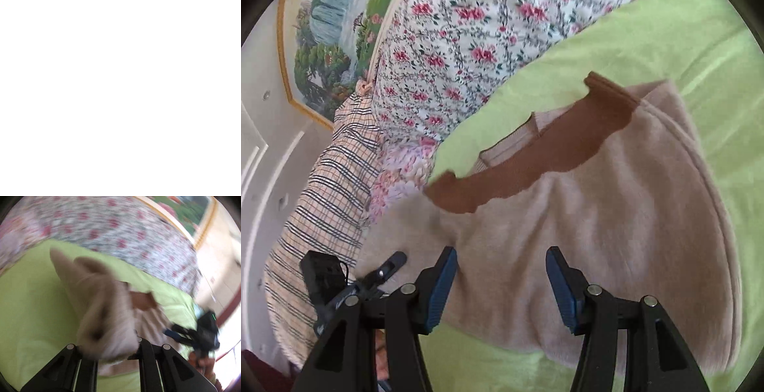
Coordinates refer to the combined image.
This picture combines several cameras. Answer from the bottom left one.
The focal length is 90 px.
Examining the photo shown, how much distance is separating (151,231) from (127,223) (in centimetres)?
14.7

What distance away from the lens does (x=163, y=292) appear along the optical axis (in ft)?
1.76

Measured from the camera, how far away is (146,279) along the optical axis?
50.0cm

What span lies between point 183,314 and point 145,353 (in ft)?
2.09

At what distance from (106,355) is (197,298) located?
181.7cm

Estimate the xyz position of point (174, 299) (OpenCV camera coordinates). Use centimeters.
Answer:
(39.3, 1.9, 57.4)

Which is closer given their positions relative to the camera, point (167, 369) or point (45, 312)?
point (167, 369)

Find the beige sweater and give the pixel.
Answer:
(96,301)

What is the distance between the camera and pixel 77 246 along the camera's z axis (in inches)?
15.73

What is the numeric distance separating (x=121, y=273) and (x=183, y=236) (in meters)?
0.58

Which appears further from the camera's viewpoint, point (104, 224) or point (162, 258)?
point (162, 258)

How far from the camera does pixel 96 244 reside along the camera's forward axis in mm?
429

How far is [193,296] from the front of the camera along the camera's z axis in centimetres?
76.2

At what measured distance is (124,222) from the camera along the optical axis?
1.122 feet

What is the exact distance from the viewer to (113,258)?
470 millimetres

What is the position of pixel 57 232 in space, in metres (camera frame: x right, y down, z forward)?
(-0.312, -0.326, 0.305)

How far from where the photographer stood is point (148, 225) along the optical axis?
1.204ft

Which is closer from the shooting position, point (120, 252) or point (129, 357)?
point (129, 357)
